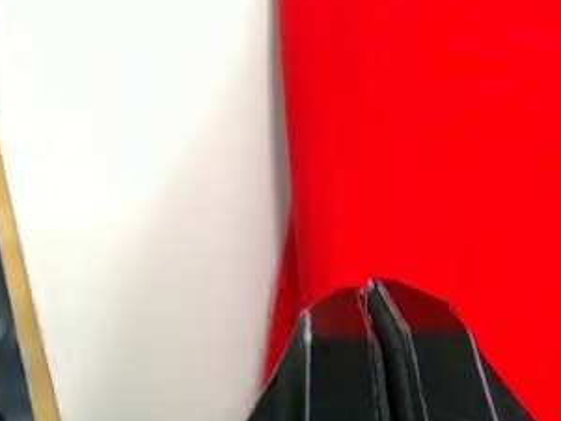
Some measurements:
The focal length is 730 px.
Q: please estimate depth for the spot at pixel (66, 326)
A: ~0.162 metres
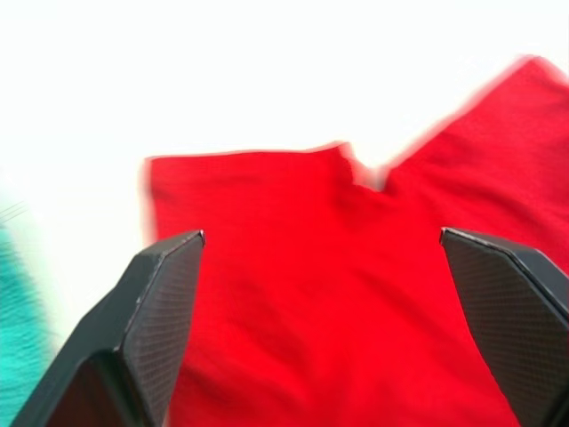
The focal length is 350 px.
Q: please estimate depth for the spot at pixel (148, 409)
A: ~0.062 metres
